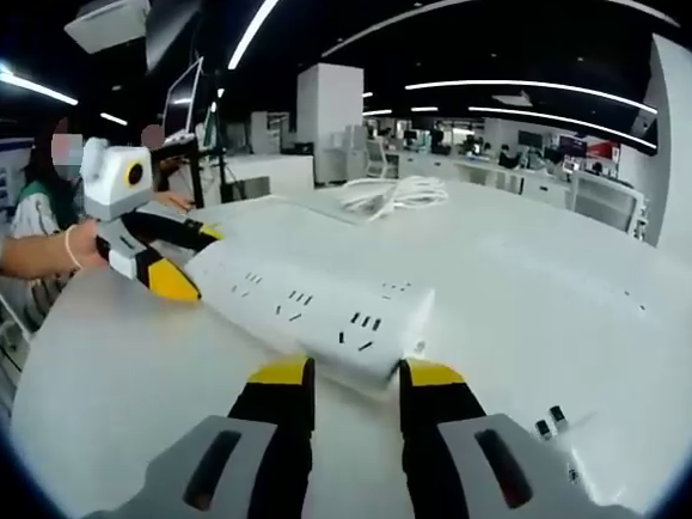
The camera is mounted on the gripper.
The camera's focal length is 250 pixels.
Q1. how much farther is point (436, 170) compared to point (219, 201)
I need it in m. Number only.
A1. 0.75

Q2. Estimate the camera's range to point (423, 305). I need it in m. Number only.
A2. 0.14

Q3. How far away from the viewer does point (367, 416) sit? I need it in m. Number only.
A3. 0.11

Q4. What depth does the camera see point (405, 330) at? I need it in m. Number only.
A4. 0.12

